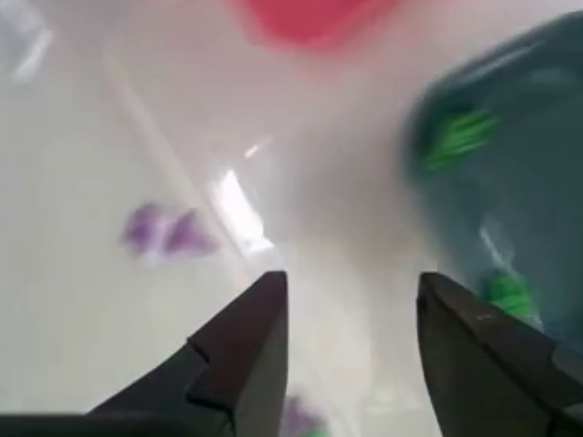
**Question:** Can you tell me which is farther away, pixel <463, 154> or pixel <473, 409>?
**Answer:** pixel <463, 154>

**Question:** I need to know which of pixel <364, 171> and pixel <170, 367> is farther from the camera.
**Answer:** pixel <364, 171>

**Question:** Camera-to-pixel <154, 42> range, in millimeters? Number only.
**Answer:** 267

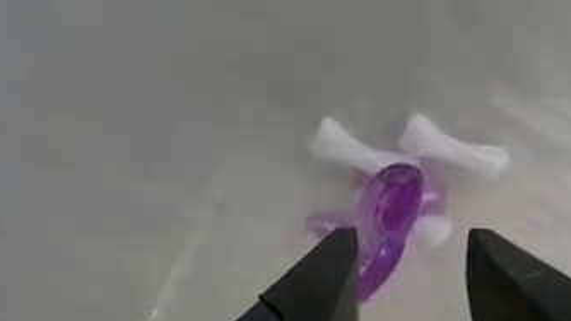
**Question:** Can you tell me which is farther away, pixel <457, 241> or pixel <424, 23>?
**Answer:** pixel <457, 241>

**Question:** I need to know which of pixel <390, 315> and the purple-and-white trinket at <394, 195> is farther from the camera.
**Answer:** pixel <390, 315>

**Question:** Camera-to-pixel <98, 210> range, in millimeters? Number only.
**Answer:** 144

